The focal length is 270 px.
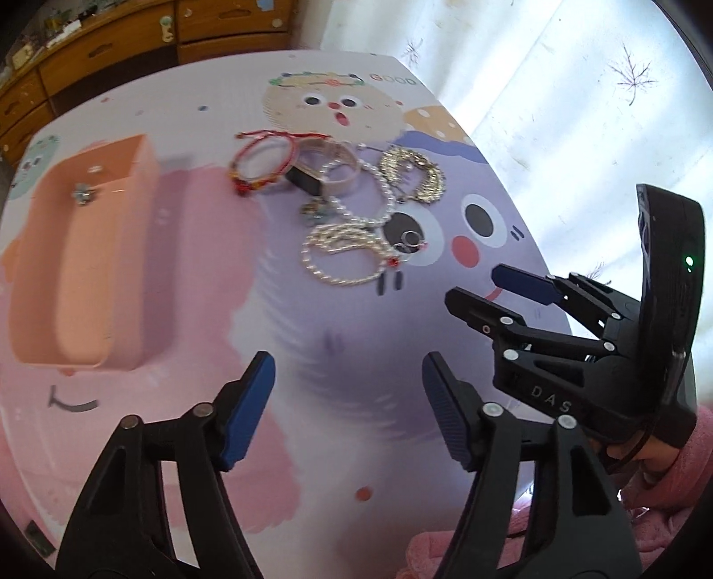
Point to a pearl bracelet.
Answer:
(343,263)

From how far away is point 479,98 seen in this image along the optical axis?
0.28 meters

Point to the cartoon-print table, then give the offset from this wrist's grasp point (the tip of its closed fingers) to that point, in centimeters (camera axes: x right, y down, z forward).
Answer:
[321, 450], offset (-1.9, 8.1, 2.9)

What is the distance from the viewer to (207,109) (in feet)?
0.77

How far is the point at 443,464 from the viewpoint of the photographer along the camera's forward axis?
174 millimetres

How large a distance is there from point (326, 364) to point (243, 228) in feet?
0.40

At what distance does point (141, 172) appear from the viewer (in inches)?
6.04

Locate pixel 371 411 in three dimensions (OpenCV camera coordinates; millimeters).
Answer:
(15, 93, 177)

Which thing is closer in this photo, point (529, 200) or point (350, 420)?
point (350, 420)

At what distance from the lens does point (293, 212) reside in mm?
215

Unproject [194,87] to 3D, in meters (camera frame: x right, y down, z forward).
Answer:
(-0.199, -0.245, 0.242)

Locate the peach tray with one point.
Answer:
(85,267)

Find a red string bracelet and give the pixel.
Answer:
(263, 163)

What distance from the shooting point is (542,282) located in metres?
0.16

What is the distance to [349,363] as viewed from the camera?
0.19m

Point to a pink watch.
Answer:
(330,172)

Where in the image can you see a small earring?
[83, 195]

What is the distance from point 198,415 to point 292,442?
113mm

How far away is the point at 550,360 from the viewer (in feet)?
0.31

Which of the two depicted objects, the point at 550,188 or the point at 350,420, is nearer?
the point at 350,420

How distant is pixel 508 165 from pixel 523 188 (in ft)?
0.12

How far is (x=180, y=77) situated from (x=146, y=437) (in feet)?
1.36

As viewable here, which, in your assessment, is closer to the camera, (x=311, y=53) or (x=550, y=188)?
(x=550, y=188)
